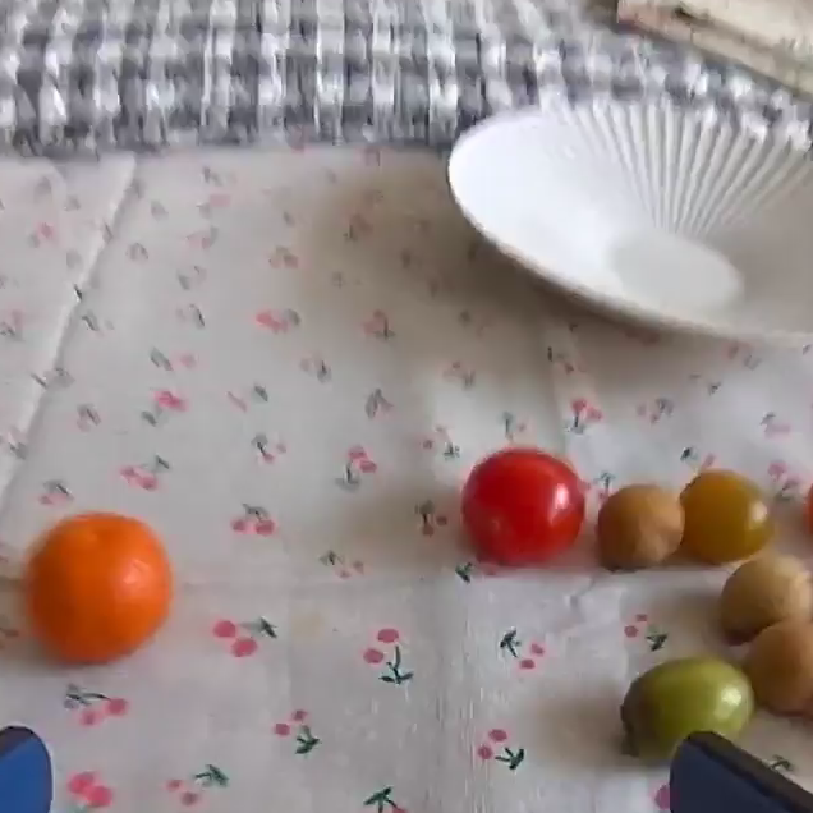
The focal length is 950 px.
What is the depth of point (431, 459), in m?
0.319
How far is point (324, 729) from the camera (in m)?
0.248
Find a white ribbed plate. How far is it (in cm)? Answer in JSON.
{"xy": [667, 217], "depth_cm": 43.8}
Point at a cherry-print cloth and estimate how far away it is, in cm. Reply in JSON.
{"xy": [362, 771], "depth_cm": 23.9}
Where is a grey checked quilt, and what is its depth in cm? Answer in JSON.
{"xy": [156, 21], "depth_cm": 49.0}
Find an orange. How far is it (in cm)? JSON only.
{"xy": [100, 580], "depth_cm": 24.4}
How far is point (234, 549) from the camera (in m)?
0.292
